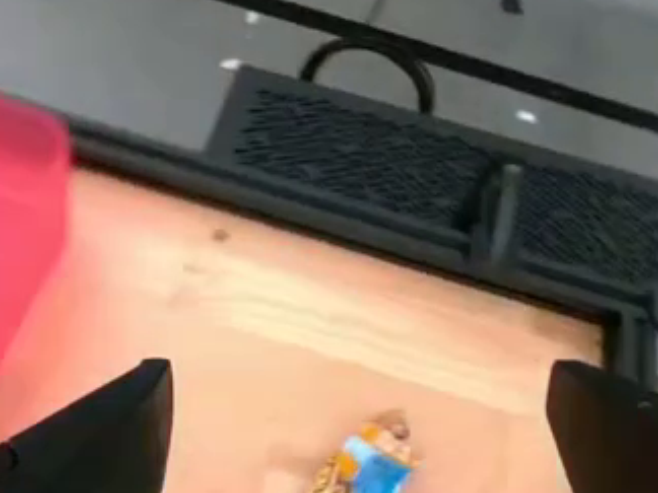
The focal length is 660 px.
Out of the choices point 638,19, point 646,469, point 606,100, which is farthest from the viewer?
point 638,19

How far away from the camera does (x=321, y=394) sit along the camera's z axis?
313mm

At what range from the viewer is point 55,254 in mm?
325

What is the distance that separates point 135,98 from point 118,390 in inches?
56.10

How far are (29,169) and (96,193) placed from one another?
1.40 inches

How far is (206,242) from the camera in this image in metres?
0.34

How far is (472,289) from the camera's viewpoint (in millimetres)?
356

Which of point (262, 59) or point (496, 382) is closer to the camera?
point (496, 382)

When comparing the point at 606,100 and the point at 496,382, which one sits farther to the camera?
the point at 606,100

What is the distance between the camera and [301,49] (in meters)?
1.57

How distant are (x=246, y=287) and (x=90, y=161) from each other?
0.11m

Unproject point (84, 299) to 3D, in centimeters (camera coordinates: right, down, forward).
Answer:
(-12.1, 2.6, 31.6)

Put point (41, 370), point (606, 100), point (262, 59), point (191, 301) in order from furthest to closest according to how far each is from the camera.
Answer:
point (606, 100) → point (262, 59) → point (191, 301) → point (41, 370)

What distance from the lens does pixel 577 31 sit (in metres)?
1.79

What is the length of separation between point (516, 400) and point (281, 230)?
14.9 cm

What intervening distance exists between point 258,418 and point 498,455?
11.6cm

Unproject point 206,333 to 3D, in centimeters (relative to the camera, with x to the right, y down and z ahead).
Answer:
(-6.1, 4.3, 31.8)

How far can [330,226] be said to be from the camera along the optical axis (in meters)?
0.35

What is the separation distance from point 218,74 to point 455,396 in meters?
1.29

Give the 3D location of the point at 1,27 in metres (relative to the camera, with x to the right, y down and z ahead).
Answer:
(-0.742, -0.494, 1.461)

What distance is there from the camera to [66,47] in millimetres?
1461

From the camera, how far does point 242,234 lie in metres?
0.35

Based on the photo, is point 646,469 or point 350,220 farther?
point 350,220
